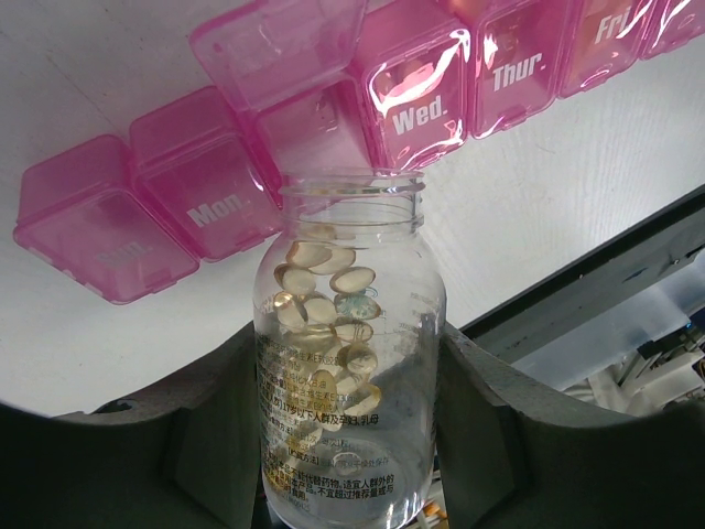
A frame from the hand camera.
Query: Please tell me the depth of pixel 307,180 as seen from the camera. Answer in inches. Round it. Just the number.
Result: 4
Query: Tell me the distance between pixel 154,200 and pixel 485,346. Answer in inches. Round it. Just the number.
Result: 13
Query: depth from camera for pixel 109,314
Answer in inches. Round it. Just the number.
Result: 6
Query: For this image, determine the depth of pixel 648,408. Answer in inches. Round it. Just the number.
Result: 33
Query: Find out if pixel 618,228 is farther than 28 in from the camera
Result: no
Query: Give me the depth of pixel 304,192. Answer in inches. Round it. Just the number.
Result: 4
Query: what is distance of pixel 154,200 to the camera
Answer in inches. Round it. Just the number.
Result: 4
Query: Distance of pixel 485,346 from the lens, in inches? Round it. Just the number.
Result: 14
